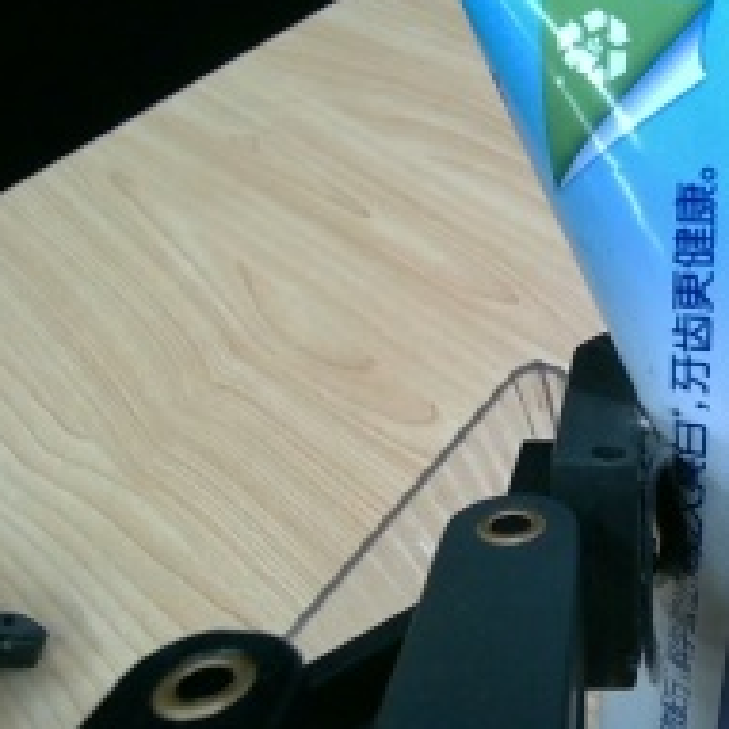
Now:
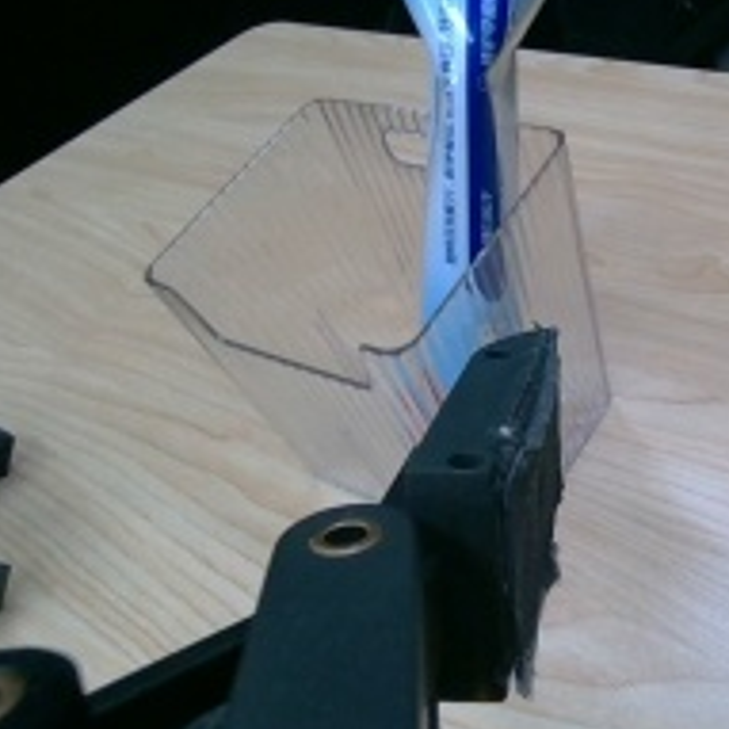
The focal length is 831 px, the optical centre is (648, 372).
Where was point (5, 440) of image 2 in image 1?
[35, 639]
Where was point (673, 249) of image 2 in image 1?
out of view
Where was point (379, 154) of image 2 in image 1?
hidden
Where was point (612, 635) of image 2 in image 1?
out of view
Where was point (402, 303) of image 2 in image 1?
hidden
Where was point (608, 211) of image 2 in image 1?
out of view
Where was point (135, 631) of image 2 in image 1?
out of view
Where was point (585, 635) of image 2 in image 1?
out of view
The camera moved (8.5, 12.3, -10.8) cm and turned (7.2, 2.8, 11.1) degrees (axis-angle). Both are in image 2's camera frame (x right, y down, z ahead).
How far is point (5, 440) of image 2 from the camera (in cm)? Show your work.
Match in image 1: (35, 639)
Lens distortion: too large to triangulate
Estimated depth ≈ 34.4 cm
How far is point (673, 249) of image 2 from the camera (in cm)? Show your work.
Match in image 1: out of view, so can't triangulate
Estimated depth ≈ 39.1 cm
